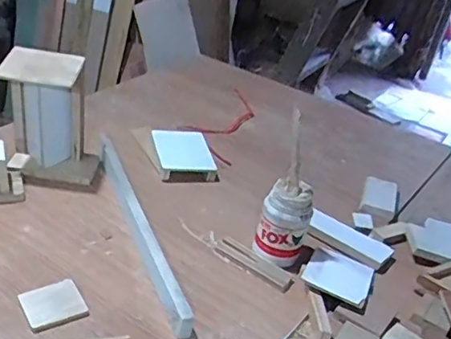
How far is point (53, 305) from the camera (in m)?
0.779
